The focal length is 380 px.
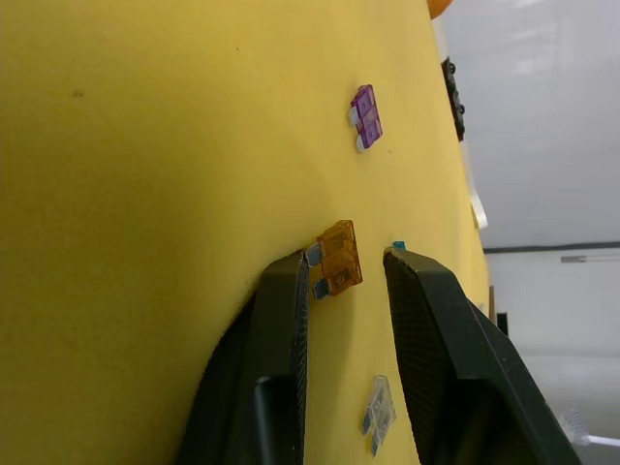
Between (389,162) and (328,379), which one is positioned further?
(389,162)

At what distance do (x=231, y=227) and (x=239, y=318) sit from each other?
0.055ft

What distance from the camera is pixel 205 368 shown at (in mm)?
63

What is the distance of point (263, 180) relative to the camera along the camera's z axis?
81mm

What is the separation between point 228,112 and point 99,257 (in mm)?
37

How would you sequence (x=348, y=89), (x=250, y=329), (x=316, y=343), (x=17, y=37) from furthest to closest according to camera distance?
(x=348, y=89) → (x=316, y=343) → (x=250, y=329) → (x=17, y=37)

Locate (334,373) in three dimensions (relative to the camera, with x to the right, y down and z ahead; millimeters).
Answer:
(7, 37, 100)

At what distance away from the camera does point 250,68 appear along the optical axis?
81mm

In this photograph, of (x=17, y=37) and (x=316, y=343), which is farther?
(x=316, y=343)

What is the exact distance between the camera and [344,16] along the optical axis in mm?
134

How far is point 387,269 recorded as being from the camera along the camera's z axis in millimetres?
105

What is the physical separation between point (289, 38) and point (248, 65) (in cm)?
2.3

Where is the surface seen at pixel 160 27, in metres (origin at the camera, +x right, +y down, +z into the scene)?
(-0.023, -0.032, 0.060)

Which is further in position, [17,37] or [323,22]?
[323,22]

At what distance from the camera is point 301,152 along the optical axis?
0.097 m

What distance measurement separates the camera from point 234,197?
7.2 cm

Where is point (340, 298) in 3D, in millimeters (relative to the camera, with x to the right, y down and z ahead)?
(9, 19, 109)

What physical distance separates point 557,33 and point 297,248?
0.913 metres

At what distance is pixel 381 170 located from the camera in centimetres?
15.5

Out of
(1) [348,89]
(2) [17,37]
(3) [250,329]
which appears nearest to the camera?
(2) [17,37]

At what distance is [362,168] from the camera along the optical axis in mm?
137

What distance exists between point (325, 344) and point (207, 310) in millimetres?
44

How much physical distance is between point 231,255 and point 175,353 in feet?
0.064
